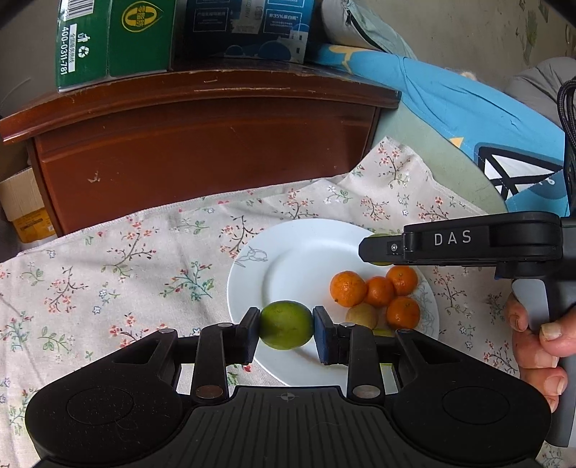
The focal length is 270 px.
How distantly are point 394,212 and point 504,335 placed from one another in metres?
0.23

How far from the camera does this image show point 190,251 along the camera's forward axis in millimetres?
261

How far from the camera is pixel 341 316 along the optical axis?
23.0 cm

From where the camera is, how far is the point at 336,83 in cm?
26.6

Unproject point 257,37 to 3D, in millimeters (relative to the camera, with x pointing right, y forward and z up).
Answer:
(-56, 372, 379)

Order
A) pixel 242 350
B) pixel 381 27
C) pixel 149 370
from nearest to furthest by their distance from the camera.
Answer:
1. pixel 149 370
2. pixel 242 350
3. pixel 381 27

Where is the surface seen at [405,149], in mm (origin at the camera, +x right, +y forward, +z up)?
(162, 331, 138)

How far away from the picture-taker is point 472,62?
757 millimetres

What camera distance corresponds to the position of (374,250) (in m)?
0.19

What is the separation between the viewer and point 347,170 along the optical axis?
400mm

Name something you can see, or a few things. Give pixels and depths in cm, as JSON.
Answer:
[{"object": "white plate", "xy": [295, 252], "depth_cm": 27.7}, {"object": "wooden cabinet", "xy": [202, 144], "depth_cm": 26.3}]

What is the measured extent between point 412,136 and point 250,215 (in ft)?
0.82

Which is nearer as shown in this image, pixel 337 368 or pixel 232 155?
pixel 337 368

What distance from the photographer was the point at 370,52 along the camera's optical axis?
347 millimetres

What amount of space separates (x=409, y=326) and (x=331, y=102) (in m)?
0.27

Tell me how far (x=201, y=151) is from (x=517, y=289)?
305mm

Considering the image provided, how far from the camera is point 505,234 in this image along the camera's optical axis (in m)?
0.09

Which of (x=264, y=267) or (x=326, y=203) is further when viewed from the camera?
(x=326, y=203)
